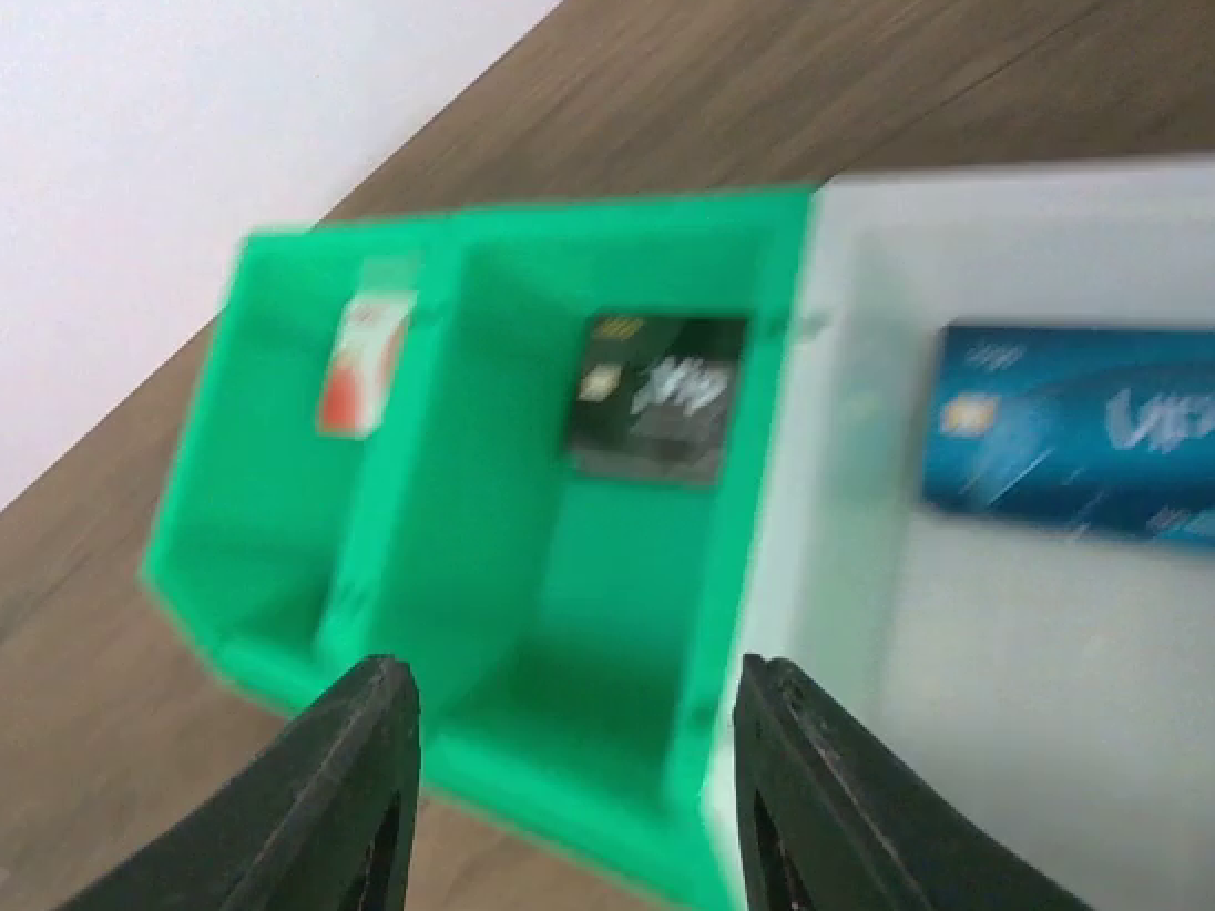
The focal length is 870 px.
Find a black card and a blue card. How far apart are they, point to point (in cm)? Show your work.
Black card: at (657, 393), depth ≈ 28.9 cm
Blue card: at (1100, 437), depth ≈ 21.2 cm
Offset across the image ≈ 10.2 cm
Depth offset = 28.9 − 21.2 = 7.7 cm
Straight-line distance = √(offset across the image² + depth offset²) = √(10.2² + 7.7²) = 12.8 cm
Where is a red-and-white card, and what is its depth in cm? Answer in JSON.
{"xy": [369, 357], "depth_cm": 35.8}
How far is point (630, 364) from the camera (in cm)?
29.7
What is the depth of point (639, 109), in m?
0.349
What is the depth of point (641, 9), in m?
0.363
